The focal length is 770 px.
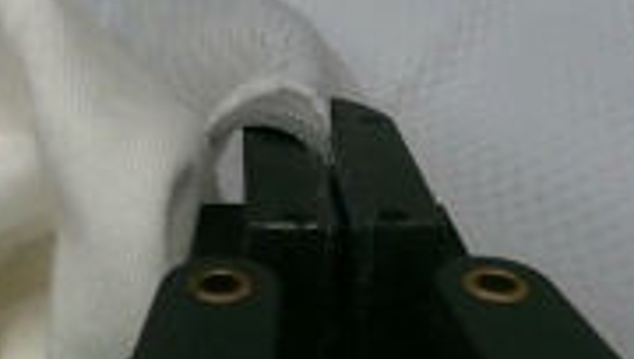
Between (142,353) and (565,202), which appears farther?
(565,202)

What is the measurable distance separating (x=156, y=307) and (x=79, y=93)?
4.0cm

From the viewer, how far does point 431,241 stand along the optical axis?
80 mm

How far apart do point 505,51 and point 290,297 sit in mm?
205

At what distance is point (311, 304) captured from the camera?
0.268ft

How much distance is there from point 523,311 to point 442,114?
18.4 centimetres

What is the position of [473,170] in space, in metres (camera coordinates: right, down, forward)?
(0.046, -0.003, 0.232)

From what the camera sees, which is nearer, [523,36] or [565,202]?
[565,202]

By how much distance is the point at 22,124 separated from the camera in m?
0.106

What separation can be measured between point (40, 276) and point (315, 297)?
0.169 ft

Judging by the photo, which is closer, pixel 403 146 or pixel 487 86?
pixel 403 146

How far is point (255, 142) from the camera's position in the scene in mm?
101

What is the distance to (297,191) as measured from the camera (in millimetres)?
88

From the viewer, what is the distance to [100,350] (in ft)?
0.284

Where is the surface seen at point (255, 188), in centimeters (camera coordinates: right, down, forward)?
(-0.7, 0.1, 8.8)

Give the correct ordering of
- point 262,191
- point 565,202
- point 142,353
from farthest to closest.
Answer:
point 565,202, point 262,191, point 142,353

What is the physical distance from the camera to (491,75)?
25.9 centimetres

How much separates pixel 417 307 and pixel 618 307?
0.136 metres

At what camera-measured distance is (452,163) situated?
23.4 centimetres

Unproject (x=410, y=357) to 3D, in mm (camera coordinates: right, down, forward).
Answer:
(9, 18, 82)

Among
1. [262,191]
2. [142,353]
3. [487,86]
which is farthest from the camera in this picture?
[487,86]

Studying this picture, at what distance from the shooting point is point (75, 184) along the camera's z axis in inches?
3.55
